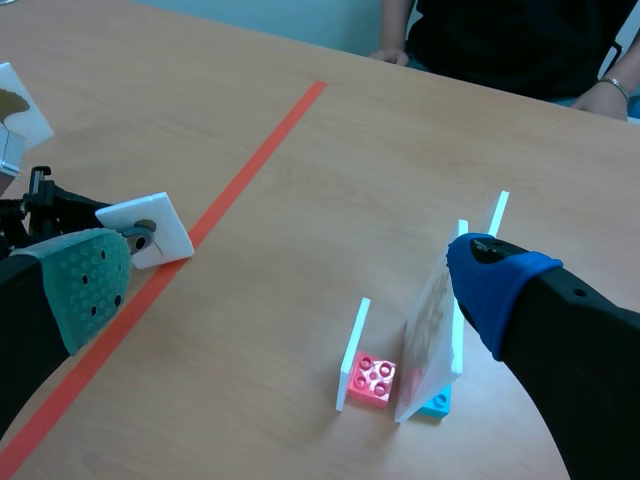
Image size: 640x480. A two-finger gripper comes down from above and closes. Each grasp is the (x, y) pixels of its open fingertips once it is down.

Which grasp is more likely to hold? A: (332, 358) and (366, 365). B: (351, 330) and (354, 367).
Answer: A

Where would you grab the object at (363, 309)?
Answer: [[334, 342], [372, 354]]

